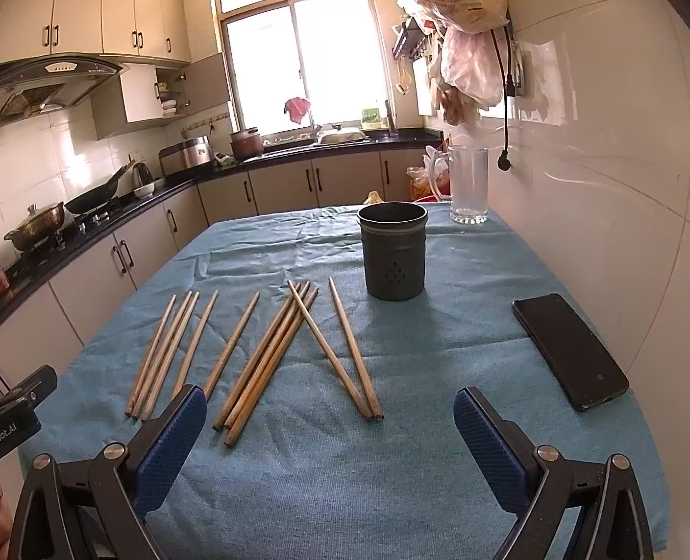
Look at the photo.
- What's the length of the vector from point x=126, y=344 to point x=341, y=73? I need it in inches.
- 84.2 inches
- Give me the direct distance from point x=173, y=239 to point x=429, y=415. I need it in inches.
- 61.7 inches
- What's the as-the-crow-flies distance from point x=476, y=472 to point x=157, y=283? I need it in inches.
- 22.0 inches
- Let me know the depth of point x=173, y=239. I need it in inches.
- 55.1 inches
- Looking at this photo, is point x=476, y=472 or point x=126, y=344 farther from where the picture was taken?
- Point x=126, y=344
- Which is nearer in depth, point x=341, y=73 or point x=429, y=415?
- Point x=429, y=415
